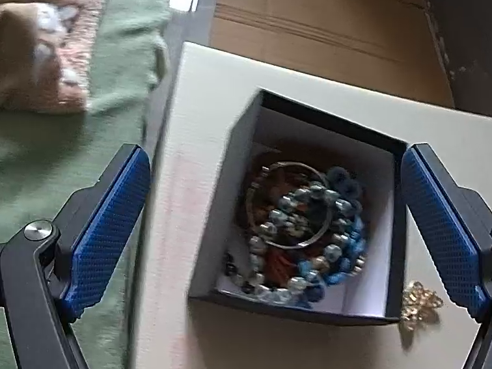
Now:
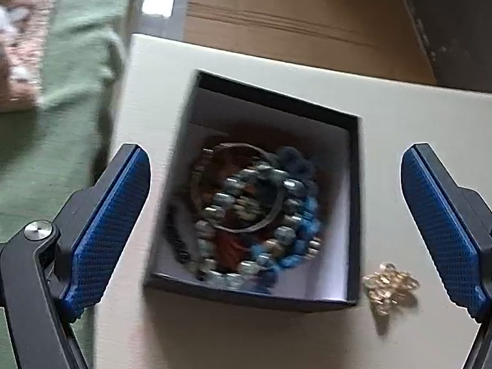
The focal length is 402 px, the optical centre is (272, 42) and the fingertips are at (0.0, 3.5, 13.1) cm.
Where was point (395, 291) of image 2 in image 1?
[421, 308]
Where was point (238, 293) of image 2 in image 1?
[278, 306]
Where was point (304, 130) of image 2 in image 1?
[352, 151]
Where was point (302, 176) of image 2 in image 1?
[350, 196]
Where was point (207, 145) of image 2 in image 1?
[264, 162]
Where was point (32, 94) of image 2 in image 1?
[80, 98]
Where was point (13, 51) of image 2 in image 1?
[63, 52]
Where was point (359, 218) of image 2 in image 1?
[404, 240]
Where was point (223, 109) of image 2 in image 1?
[282, 127]
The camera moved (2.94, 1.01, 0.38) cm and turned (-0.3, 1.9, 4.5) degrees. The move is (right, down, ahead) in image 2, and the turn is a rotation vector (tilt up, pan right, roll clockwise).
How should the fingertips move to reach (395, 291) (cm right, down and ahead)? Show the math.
Match in image 1: (421, 308)
Lens distortion: too large to triangulate
Depth by eye ~ 22.5 cm
Right of the camera ~ 8.3 cm
Down from the camera ~ 16.9 cm
Offset = (right, down, depth) - fingertips = (8.3, 16.9, 22.5) - (0.0, 3.5, 13.1) = (8.3, 13.4, 9.4) cm
Between the fingers? no
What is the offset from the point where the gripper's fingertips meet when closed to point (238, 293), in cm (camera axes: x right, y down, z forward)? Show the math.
Match in image 1: (278, 306)
Lens distortion: too large to triangulate
Depth by eye ~ 15.1 cm
Right of the camera ~ -1.5 cm
Down from the camera ~ 11.1 cm
Offset = (right, down, depth) - fingertips = (-1.5, 11.1, 15.1) - (0.0, 3.5, 13.1) = (-1.5, 7.6, 2.0) cm
Between the fingers? no
